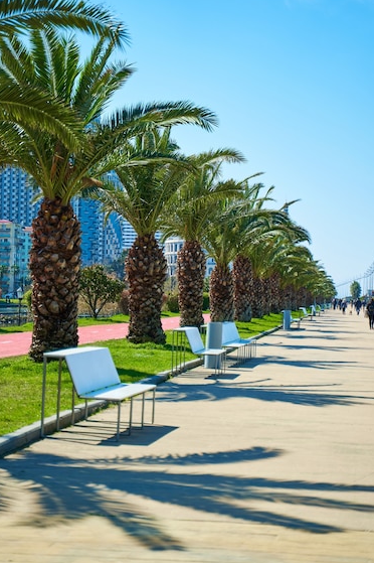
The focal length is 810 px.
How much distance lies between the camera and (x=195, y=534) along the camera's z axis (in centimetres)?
536

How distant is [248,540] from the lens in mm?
5248

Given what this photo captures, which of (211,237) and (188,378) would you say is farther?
(211,237)

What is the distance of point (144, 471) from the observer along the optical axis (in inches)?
287

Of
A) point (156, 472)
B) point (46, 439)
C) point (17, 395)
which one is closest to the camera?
point (156, 472)

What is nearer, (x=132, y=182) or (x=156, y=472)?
(x=156, y=472)

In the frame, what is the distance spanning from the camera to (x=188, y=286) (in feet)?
87.8

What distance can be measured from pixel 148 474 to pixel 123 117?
1032 centimetres

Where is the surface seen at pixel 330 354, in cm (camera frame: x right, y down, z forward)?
(432, 218, 2440)

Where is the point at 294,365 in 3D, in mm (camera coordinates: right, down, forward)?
(2580, 2010, 19514)

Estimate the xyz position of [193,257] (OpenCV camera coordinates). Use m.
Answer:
(0.22, -0.81, 27.10)

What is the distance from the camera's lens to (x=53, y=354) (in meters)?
8.88

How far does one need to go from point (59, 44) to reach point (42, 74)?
0.65 metres

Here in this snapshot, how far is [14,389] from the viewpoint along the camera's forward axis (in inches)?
474

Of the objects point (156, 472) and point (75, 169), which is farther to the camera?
point (75, 169)

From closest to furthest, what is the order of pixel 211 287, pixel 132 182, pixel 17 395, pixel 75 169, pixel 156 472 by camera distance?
pixel 156 472 → pixel 17 395 → pixel 75 169 → pixel 132 182 → pixel 211 287

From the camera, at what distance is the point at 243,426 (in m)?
9.93

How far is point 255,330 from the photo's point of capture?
34732mm

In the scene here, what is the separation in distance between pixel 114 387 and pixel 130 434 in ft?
3.17

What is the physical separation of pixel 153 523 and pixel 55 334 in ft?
34.2

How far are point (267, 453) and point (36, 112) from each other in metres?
5.19

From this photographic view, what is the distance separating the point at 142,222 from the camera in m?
22.1

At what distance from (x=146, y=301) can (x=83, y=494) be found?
15.6m
